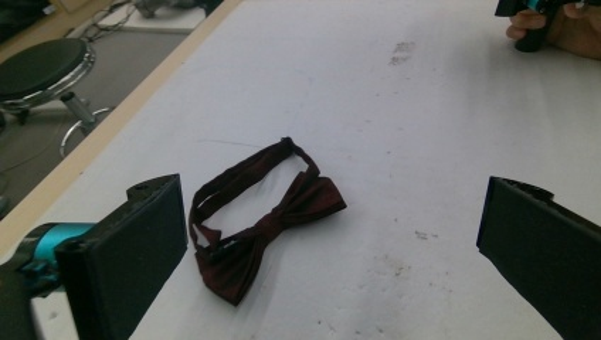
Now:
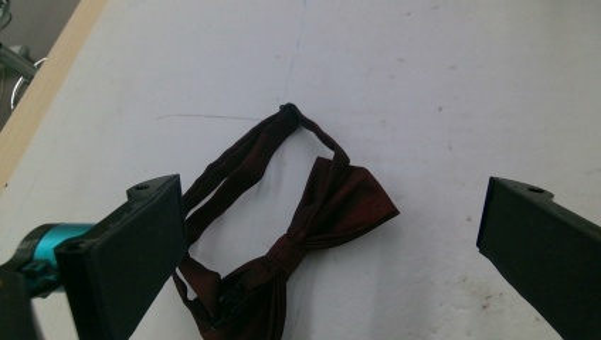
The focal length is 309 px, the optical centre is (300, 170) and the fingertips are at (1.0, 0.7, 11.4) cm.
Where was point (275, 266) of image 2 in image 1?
[259, 229]
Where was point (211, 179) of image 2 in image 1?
[227, 178]
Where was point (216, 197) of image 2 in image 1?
[228, 188]
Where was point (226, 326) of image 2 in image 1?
[218, 263]
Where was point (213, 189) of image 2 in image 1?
[227, 183]
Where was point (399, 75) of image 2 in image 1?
[365, 130]
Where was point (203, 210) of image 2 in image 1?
[218, 196]
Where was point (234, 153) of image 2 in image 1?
[245, 164]
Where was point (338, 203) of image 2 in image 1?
[307, 195]
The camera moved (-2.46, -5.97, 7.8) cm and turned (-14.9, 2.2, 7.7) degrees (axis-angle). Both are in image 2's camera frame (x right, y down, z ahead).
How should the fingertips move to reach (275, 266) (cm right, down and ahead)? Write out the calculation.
Same point in image 1: (259, 229)
Lens distortion: small
Corrected for the turn = (259, 229) rotated by (14.9, -2.2, -7.7) degrees = (250, 154)
Parallax in y = 154 - 266 = -112 px
Pixels from centre = 154 - 170 = -16 px
Depth = (focal length * move down - pixels from centre * move ahead) / parallax = (309 * (-5.97) - (-16) * 7.8) / (-112) = (-1844.73 - (-124.8)) / (-112) = -1719.93 / (-112) = 15.4 cm
Right of the camera = (x - centre x) * depth / focal length = (275 - 300) * 15.4 / 309 = -1.2 cm
Down from the camera = (y - centre y) * depth / focal length = (266 - 170) * 15.4 / 309 = 4.8 cm
From the fingertips = (right, down, depth) - fingertips = (-1.2, 4.8, 15.4) - (1.0, 0.7, 11.4) = (-2.2, 4.1, 4.0) cm
Would closing now pinch that exact spot? no
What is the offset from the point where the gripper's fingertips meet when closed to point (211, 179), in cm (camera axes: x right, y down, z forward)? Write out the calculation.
Same point in image 1: (227, 178)
Lens distortion: small
Corrected for the turn = (227, 178) rotated by (14.9, -2.2, -7.7) degrees = (209, 107)
Parallax in y = 107 - 179 = -72 px
Pixels from centre = 107 - 170 = -63 px
Depth = (focal length * move down - pixels from centre * move ahead) / parallax = (309 * (-5.97) - (-63) * 7.8) / (-72) = (-1844.73 - (-491.4)) / (-72) = -1353.33 / (-72) = 18.8 cm
Right of the camera = (x - centre x) * depth / focal length = (211 - 300) * 18.8 / 309 = -5.4 cm
Down from the camera = (y - centre y) * depth / focal length = (179 - 170) * 18.8 / 309 = 0.5 cm
From the fingertips = (right, down, depth) - fingertips = (-5.4, 0.5, 18.8) - (1.0, 0.7, 11.4) = (-6.4, -0.2, 7.4) cm
Would closing now pinch that exact spot? no
